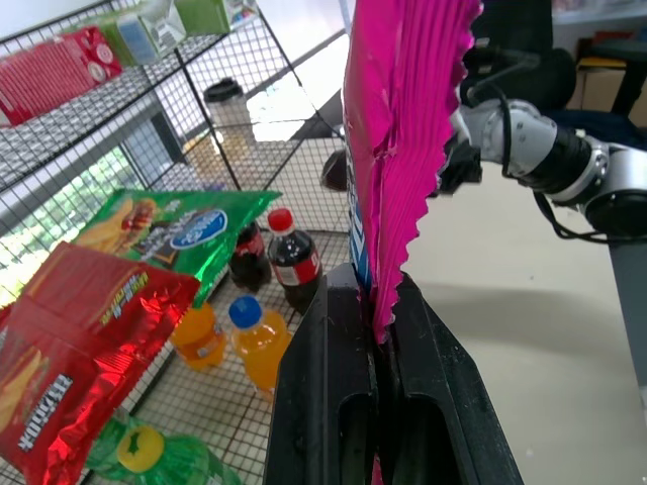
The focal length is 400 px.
Comparing the point at (23, 365) and the point at (151, 222), the smaller distance from the camera belongs to the point at (23, 365).
The camera is separated from the point at (80, 315) by 24.7 cm.
The distance from the camera to the point at (610, 347) is 40.1 cm.
Of the point at (518, 288) and the point at (462, 393), the one nearer the lens is the point at (462, 393).
The point at (632, 164) has a depth from the camera of 34.8 cm.
The segment joining the point at (518, 288) and the point at (23, 365) has a length of 47.6 cm.
